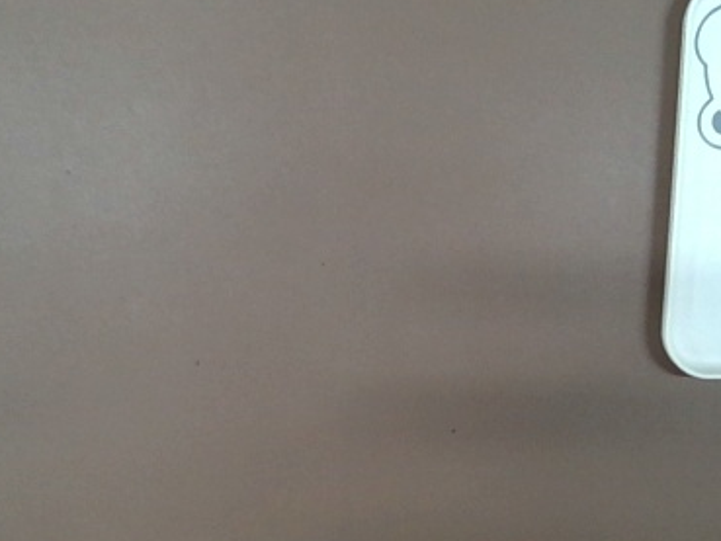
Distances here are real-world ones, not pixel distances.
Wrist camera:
Checking: how far is the spot at pixel x=38, y=538 from the spot at pixel x=624, y=149? Around 474 mm.
How far is the spot at pixel x=669, y=4 from me, looking through this camera? The spot at pixel x=669, y=4 sits about 503 mm away.
Determine whether the spot at pixel x=378, y=303 is positioned at a distance of less than 200 mm from the camera. no
Say how far the spot at pixel x=550, y=186 is from the spot at pixel x=716, y=32. Roughly 146 mm.
What's the depth of the spot at pixel x=550, y=186 in this frame? Around 507 mm.
Is the spot at pixel x=624, y=149 at less than 200 mm from the camera? no
Give me the range from the camera to the spot at pixel x=38, y=538. 503 mm from the camera.
